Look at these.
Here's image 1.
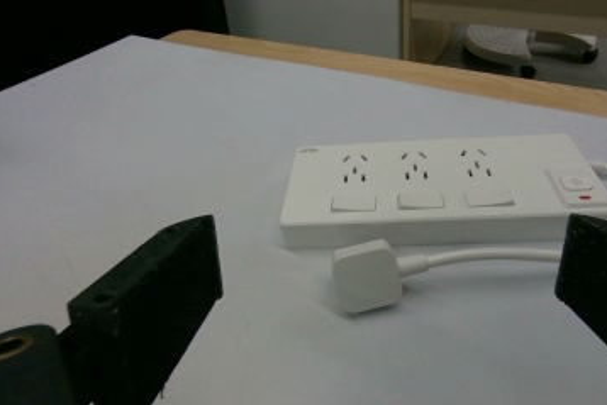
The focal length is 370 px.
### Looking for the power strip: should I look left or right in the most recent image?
Right.

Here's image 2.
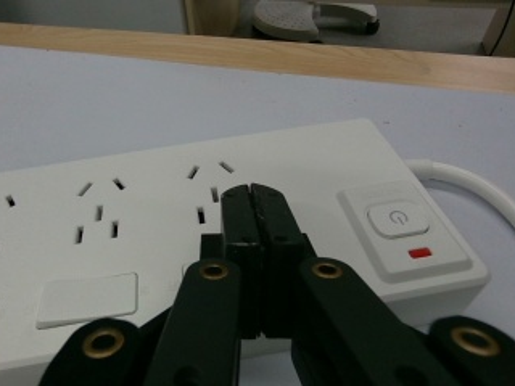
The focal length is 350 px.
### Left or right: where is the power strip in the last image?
Left.

